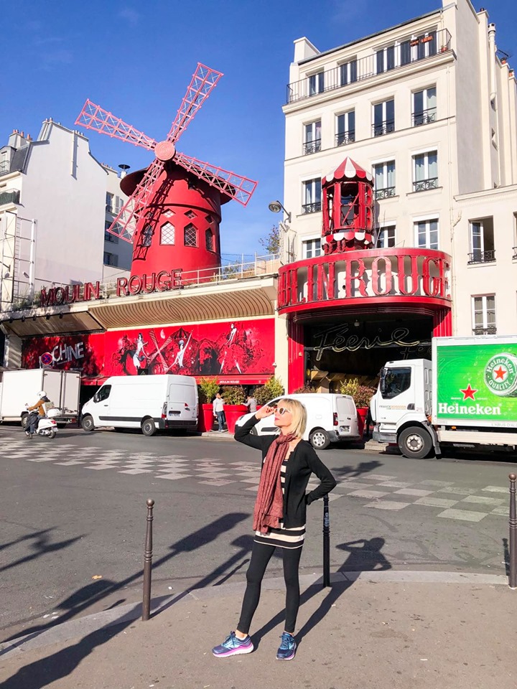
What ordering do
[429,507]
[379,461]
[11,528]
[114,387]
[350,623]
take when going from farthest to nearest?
[114,387], [379,461], [429,507], [11,528], [350,623]

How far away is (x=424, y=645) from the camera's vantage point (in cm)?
348

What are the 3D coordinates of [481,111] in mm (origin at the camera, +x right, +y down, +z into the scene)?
(8841, -9240, 23078)

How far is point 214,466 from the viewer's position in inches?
467

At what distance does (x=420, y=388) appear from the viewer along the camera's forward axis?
14578mm

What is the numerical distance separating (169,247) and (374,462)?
18935 mm

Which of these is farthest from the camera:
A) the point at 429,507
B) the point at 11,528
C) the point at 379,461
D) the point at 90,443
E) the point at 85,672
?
the point at 90,443

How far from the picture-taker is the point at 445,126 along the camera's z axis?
20.4m

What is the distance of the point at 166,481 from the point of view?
970 cm

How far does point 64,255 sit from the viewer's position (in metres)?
36.2

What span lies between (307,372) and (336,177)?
7.52 metres

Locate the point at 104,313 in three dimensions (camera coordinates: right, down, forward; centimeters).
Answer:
(-769, -152, 2905)

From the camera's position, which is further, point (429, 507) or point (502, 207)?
point (502, 207)

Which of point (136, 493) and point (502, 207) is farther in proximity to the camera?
point (502, 207)

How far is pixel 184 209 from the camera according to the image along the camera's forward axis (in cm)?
2944

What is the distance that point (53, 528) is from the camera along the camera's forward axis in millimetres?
6512

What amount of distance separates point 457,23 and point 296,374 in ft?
46.8

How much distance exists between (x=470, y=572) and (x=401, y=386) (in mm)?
10045

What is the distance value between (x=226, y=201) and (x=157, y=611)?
29.7 m

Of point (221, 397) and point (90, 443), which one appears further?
point (221, 397)

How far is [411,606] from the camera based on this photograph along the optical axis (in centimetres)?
412

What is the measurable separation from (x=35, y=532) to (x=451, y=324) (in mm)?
15906

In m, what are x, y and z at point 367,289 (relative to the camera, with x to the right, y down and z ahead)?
(3.49, -1.76, 18.66)
